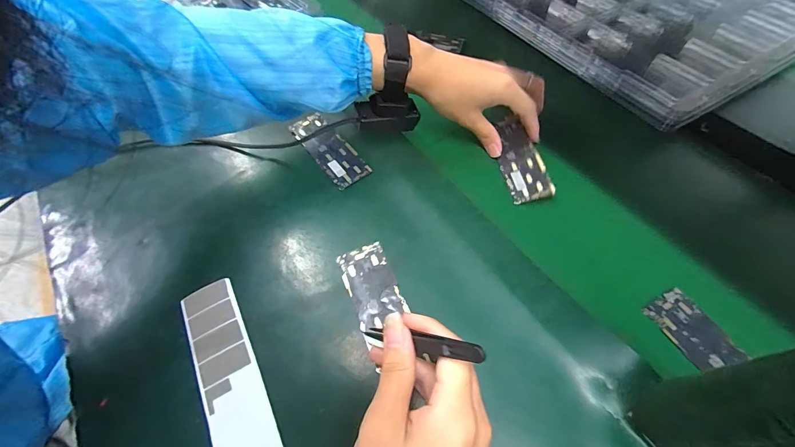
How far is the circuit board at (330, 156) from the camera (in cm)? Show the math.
Edge pixels: (301, 118), (357, 181)
Real span ≈ 10.1 cm
Span in the image = √((357 - 301)² + (181 - 118)²) = 84 px
Focal length ≈ 340 px
Depth = focal length × real span / span in the image = 340 × 10.1 / 84 = 40.9 cm
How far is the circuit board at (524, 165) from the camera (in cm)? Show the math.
Edge pixels: (504, 117), (538, 200)
Real span ≈ 10.5 cm
Span in the image = √((538 - 504)² + (200 - 117)²) = 90 px
Depth = focal length × real span / span in the image = 340 × 10.5 / 90 = 39.7 cm
